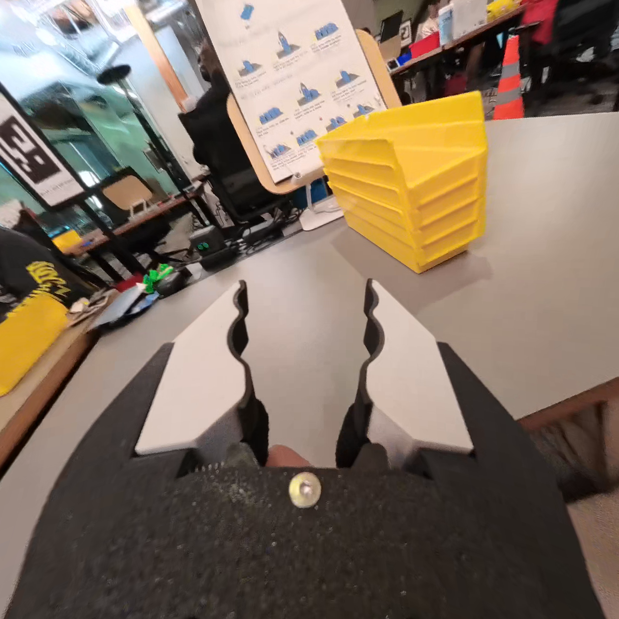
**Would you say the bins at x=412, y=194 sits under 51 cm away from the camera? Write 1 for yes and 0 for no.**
1

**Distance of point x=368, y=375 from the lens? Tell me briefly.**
Around 7.9 cm.

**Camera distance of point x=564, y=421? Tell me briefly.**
Close to 24.1 cm.

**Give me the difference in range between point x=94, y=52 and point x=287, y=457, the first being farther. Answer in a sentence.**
It's 366.2 cm farther away.

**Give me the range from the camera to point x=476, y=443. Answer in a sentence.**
The camera is 6.2 cm from point x=476, y=443.

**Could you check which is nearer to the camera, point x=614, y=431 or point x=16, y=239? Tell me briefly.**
Point x=614, y=431.

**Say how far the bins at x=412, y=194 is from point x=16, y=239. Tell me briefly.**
Roughly 132.0 cm in a straight line.

